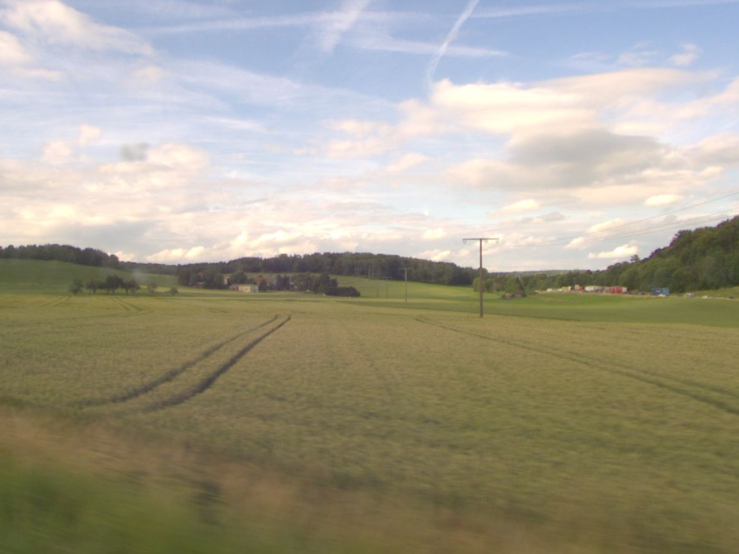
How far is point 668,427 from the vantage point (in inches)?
860

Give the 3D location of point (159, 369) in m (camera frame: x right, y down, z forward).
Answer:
(-9.16, 3.86, 27.33)

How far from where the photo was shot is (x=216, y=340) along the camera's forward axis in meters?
42.5

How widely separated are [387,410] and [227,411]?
527 cm

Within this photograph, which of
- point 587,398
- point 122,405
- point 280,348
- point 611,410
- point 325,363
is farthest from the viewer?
point 280,348

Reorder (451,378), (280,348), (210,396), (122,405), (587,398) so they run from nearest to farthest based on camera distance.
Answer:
(122,405)
(210,396)
(587,398)
(451,378)
(280,348)

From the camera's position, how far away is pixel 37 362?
28.0 meters

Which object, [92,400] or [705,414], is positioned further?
[705,414]

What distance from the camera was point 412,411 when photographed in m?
21.5

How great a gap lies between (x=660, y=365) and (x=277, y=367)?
22544 mm

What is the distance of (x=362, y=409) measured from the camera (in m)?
21.3

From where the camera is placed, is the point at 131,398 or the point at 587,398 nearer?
the point at 131,398

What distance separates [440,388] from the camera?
1040 inches

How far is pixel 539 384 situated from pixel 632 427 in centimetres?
748

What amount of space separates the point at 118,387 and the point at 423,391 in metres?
11.5

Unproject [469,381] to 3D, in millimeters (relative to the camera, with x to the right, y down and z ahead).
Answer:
(4178, 4298, 28435)

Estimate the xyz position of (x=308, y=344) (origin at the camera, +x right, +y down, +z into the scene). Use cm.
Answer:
(-412, 428, 4255)

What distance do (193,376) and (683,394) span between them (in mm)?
20437

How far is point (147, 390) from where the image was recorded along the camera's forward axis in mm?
24193

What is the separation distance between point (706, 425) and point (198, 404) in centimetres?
1626

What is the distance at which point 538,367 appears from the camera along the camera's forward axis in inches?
1347

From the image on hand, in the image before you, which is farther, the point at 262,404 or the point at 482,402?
the point at 482,402

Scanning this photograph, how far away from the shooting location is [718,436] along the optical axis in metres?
20.8
